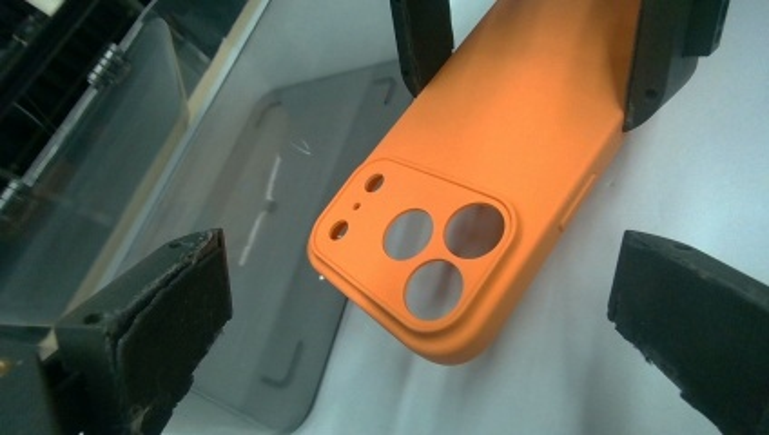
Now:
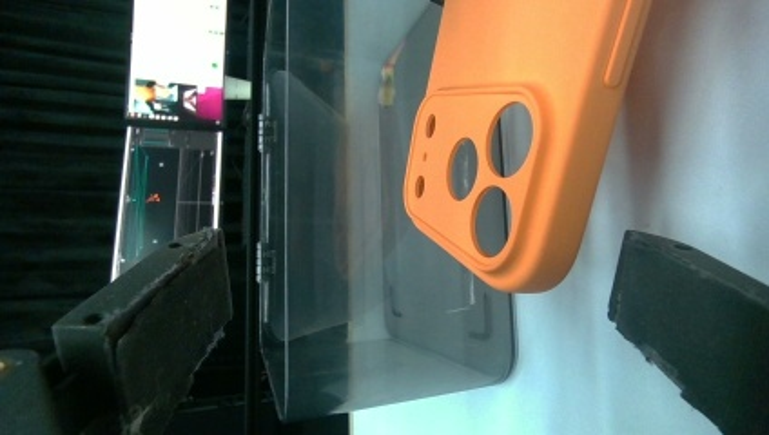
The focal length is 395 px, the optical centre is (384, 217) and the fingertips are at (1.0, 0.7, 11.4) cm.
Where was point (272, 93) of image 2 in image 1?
[143, 35]
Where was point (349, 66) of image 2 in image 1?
[227, 56]
